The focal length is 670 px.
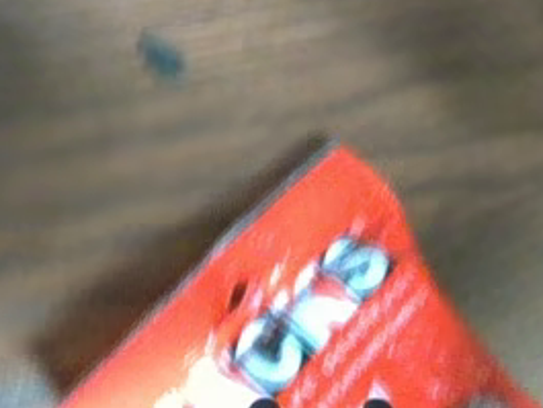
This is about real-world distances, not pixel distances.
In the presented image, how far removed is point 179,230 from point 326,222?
0.045 m

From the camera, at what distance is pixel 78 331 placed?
186 mm

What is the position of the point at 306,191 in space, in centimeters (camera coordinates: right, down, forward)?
(1.0, -0.4, 19.0)

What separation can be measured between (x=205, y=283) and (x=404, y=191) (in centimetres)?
9.3

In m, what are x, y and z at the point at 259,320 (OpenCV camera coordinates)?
(-0.003, 0.030, 0.174)

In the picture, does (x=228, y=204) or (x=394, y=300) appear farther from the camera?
(x=228, y=204)

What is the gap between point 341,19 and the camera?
0.781 ft

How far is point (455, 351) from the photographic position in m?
0.184

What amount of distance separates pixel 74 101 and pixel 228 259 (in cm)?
6.6

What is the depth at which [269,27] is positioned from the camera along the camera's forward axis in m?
0.226

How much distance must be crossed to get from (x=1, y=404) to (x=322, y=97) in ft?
0.445

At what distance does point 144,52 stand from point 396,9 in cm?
9.9

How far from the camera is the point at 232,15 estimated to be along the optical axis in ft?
0.725

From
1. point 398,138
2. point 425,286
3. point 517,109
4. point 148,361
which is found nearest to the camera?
point 148,361

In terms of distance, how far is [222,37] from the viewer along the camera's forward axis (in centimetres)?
21.8

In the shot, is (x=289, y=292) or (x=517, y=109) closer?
(x=289, y=292)

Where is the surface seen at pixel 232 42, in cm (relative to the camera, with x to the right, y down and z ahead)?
(-1.2, -5.3, 21.9)

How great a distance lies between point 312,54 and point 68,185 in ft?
0.308

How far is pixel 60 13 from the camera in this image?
19.9 cm

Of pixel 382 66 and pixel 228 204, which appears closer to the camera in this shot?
pixel 228 204

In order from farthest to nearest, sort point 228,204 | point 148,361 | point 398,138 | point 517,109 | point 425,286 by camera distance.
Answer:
point 517,109
point 398,138
point 228,204
point 425,286
point 148,361

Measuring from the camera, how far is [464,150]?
9.85 inches

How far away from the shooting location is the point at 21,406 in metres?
0.177
